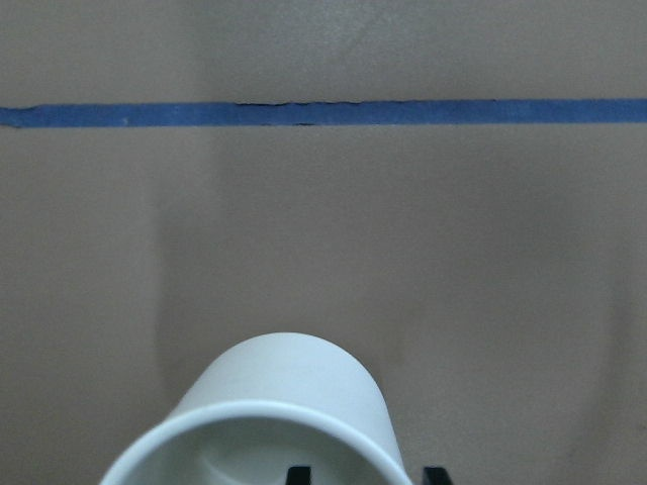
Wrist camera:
pixel column 410, row 307 camera range: 20.3 centimetres
distance from pixel column 284, row 336 to pixel column 42, row 459: 12.7 centimetres
depth at pixel column 320, row 139: 19.8 centimetres
pixel column 550, row 320 range from camera: 20.2 centimetres
pixel column 42, row 459 depth value: 21.2 centimetres
depth at pixel column 618, row 312: 20.1 centimetres
pixel column 410, row 307 → pixel column 6, row 279 length: 17.8 centimetres
